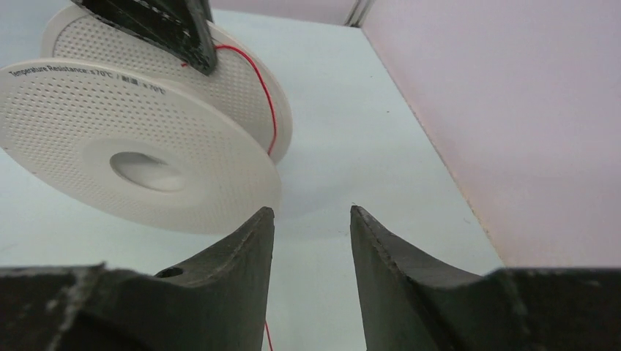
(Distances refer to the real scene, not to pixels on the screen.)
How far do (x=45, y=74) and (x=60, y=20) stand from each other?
56mm

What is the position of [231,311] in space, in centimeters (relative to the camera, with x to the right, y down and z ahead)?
(-1.9, 3.1, 7.1)

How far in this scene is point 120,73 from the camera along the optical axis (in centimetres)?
15.5

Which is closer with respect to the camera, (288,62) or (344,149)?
(344,149)

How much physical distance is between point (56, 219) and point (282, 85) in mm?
373

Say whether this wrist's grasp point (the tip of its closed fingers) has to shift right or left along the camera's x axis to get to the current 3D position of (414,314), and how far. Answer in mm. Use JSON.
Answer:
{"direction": "right", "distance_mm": 19}

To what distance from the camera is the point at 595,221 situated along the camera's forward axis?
0.435 metres

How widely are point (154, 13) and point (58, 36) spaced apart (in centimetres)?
7.6

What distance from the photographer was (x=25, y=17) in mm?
425

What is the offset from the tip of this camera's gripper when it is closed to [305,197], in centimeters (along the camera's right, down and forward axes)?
(-1.0, 1.2, 29.8)

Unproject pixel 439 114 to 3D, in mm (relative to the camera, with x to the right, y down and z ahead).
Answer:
(253, -125, 627)

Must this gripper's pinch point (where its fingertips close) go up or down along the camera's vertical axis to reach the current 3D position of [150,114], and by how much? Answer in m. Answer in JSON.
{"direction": "up", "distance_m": 0.052}

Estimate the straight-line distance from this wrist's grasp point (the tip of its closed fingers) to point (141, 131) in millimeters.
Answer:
118

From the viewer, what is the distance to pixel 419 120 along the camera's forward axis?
26.47 inches

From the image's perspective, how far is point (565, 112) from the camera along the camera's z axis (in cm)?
44.7

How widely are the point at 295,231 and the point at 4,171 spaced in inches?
12.59

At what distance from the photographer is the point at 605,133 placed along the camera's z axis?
0.413 meters

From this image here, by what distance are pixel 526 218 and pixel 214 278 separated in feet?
1.907

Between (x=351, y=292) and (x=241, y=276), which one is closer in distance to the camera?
(x=241, y=276)

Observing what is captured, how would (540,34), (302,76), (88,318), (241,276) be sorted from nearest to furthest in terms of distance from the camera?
(88,318) < (241,276) < (540,34) < (302,76)

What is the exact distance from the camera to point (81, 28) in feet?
0.639

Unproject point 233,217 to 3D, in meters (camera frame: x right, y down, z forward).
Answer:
(-0.068, 0.035, 0.269)

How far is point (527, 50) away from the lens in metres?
0.477

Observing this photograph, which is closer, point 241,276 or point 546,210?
point 241,276

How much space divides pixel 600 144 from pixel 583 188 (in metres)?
0.064

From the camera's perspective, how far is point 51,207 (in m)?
0.322

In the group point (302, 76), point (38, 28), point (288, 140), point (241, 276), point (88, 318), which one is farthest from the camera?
point (302, 76)
